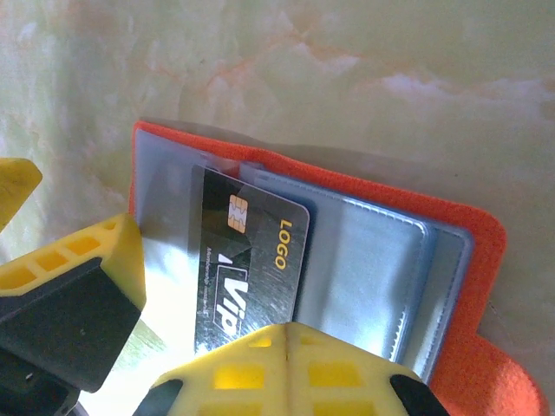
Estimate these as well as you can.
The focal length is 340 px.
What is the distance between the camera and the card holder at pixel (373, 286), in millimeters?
About 92 mm
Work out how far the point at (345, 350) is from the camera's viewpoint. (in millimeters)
About 74 mm
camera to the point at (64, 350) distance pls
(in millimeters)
About 115 mm
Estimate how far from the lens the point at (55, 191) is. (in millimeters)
About 221 mm
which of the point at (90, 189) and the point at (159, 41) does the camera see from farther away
The point at (90, 189)
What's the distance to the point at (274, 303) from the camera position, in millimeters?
About 112 mm
